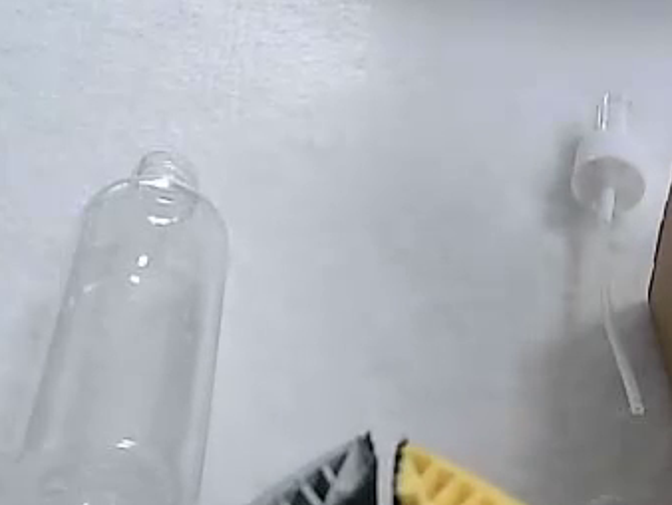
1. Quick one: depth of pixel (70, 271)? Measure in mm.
Around 291 millimetres.
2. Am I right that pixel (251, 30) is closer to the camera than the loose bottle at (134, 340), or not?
Nope.
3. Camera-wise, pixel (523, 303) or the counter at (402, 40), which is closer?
Pixel (523, 303).
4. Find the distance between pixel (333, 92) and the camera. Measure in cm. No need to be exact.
Around 35 centimetres.
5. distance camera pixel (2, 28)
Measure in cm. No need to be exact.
Around 40 centimetres.
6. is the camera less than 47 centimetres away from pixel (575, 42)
Yep.
